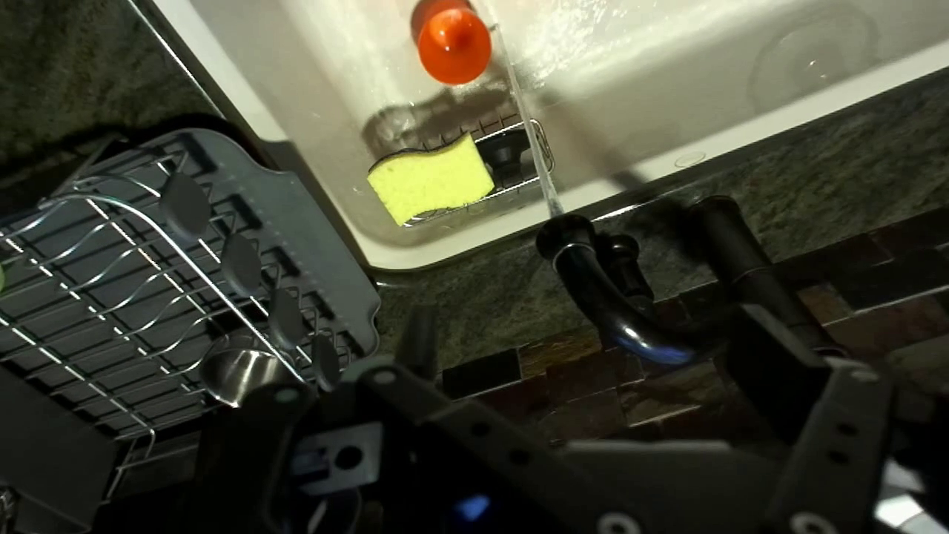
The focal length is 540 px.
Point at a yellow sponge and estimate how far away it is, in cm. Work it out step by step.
Position in the image: (423, 182)
Endpoints: (377, 195), (483, 163)
Apparent size = sqrt((483 - 377)**2 + (195 - 163)**2) = 111 px
Actual size ~ 11.5 cm
Depth = focal length * actual size / apparent size = 540 * 11.5 / 111 = 55.9 cm
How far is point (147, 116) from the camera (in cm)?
44.8
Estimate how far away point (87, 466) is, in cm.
59.9
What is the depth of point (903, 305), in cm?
50.1
